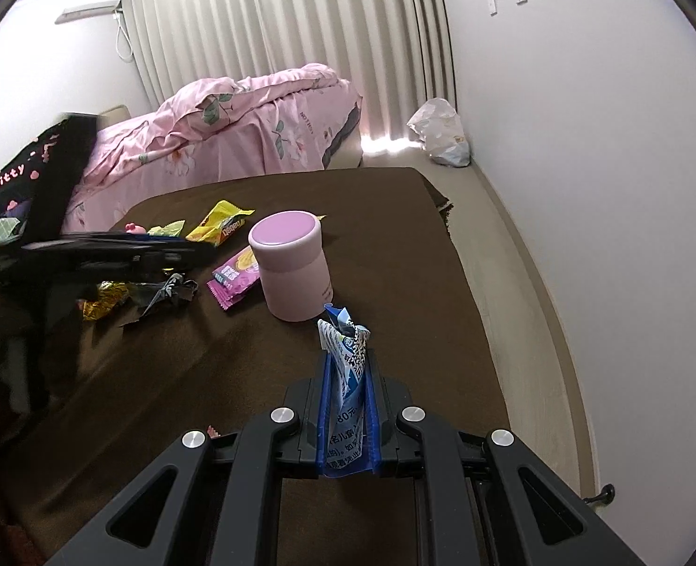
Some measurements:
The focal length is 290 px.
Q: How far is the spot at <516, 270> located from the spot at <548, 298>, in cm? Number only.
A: 19.1
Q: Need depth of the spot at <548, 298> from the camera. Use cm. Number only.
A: 68.1
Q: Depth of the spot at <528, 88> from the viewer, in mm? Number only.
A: 636
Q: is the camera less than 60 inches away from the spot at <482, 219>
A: yes
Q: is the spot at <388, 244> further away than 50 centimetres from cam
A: no
